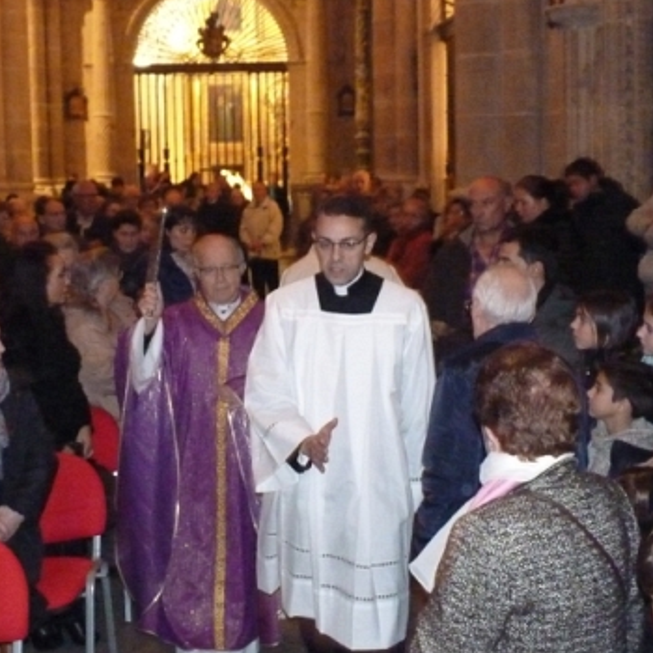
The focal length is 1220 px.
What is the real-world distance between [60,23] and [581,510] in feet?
79.1

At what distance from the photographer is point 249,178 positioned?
26.6 metres

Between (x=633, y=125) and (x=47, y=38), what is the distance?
18545 millimetres

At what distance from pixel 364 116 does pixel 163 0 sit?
18.3ft

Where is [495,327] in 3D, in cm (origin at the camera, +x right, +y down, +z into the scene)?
(50, 0, 361)

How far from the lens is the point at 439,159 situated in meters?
15.5

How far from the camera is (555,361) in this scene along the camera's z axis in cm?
254

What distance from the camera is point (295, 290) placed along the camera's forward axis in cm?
406

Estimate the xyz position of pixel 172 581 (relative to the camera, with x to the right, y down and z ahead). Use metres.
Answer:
(-0.60, 0.99, 4.82)

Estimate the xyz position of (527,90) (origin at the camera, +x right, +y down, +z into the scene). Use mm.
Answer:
(1540, -1811, 9313)

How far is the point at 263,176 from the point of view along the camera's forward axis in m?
26.4

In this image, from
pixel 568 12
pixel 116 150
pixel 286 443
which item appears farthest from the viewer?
pixel 116 150

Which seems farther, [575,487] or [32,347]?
[32,347]

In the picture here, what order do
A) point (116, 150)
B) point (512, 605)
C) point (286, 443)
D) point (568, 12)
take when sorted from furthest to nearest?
point (116, 150) → point (568, 12) → point (286, 443) → point (512, 605)

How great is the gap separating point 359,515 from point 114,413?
2.46 m

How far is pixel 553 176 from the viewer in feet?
29.8

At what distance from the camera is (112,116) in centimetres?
2513

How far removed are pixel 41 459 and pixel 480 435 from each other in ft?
5.29

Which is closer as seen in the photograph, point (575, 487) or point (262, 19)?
point (575, 487)

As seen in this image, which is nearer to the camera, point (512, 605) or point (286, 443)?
point (512, 605)

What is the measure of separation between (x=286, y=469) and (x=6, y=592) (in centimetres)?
92

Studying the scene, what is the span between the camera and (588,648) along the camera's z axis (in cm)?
246

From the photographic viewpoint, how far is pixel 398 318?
3969 mm
